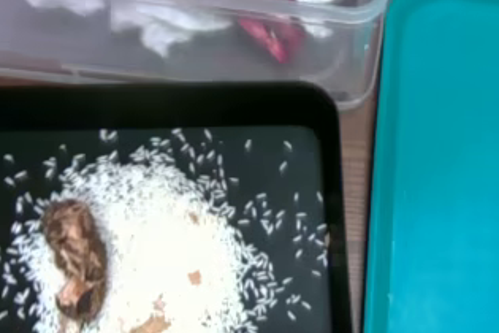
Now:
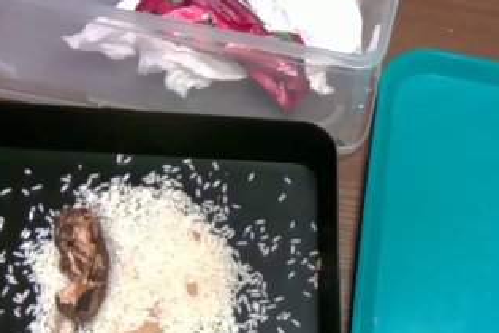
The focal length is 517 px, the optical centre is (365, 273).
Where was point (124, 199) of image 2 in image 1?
[113, 180]
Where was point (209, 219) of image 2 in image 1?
[207, 197]
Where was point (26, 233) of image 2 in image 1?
[17, 227]
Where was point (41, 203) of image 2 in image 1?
[28, 193]
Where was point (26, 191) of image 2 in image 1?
[9, 179]
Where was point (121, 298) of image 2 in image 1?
[123, 293]
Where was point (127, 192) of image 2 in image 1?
[116, 173]
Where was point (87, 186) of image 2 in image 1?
[73, 169]
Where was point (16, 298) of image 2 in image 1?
[17, 299]
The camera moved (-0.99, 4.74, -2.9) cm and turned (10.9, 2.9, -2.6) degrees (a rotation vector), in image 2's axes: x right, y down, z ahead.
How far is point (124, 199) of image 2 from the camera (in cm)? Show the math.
Match in image 1: (113, 180)
Lens distortion: small
With the camera's turn undone = (113, 180) rotated by (-10.9, -2.9, 2.6) degrees = (87, 266)
Disparity in y = 266 - 199 = 67 px
Pixels from centre = 266 - 273 = -7 px
Depth = (focal length * move down - pixels from centre * move ahead) / disparity = (517 * 4.74 - (-7) * (-2.9)) / 67 = (2450.58 - 20.3) / 67 = 2430.28 / 67 = 36.3 cm
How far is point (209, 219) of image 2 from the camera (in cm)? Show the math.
Match in image 1: (207, 197)
Lens distortion: small
With the camera's turn undone = (207, 197) rotated by (-10.9, -2.9, 2.6) degrees = (181, 288)
Disparity in y = 288 - 219 = 69 px
Pixels from centre = 288 - 273 = 15 px
Depth = (focal length * move down - pixels from centre * move ahead) / disparity = (517 * 4.74 - 15 * (-2.9)) / 69 = (2450.58 - (-43.5)) / 69 = 2494.08 / 69 = 36.1 cm
